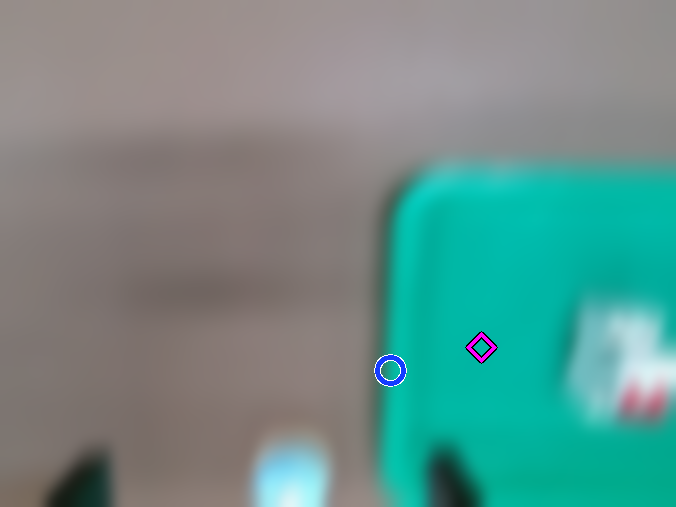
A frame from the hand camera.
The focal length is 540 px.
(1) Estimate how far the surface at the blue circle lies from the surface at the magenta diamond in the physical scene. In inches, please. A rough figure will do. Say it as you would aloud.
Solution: Three inches
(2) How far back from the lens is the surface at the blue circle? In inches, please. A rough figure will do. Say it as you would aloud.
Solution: Fifteen inches
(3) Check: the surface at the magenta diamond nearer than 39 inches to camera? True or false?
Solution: True
